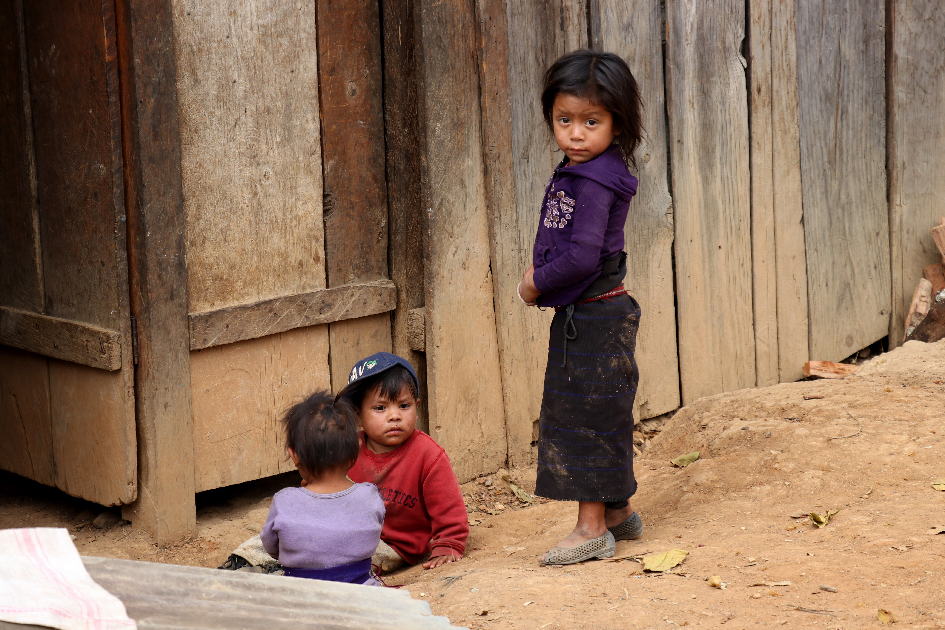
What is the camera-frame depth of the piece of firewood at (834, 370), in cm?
1000.0
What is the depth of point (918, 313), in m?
10.586
